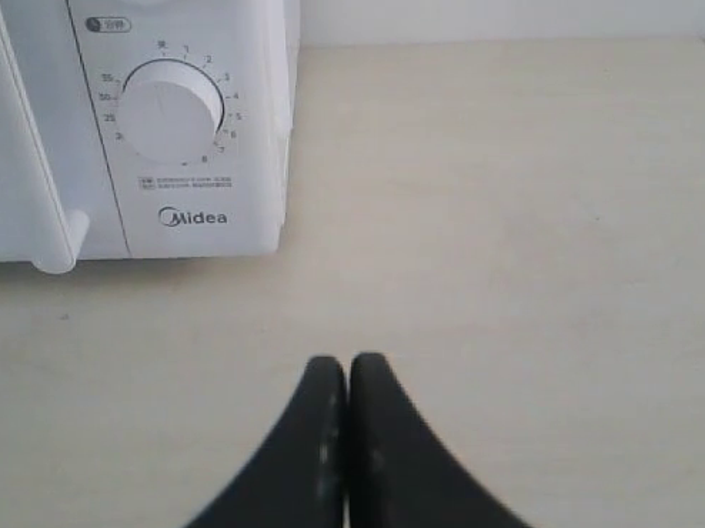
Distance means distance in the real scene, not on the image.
measured distance the spot at pixel (454, 317) to the spot at pixel (62, 157) ... 217 mm
camera depth of the spot at pixel (360, 43) ... 675 mm
Euclidean distance the spot at pixel (104, 357) to the spot at pixel (9, 524) ... 90 mm
depth of the spot at pixel (9, 524) ... 289 mm
the spot at pixel (104, 357) camera range ... 358 mm
